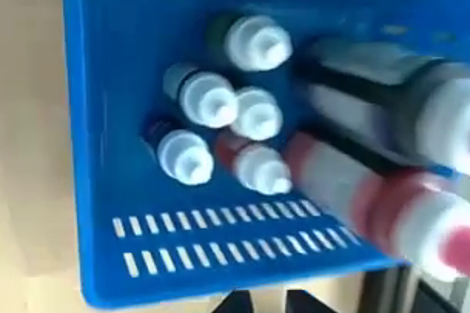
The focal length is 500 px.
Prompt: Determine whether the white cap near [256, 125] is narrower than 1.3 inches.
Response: yes

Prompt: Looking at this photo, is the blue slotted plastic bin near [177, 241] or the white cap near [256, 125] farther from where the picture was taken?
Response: the blue slotted plastic bin

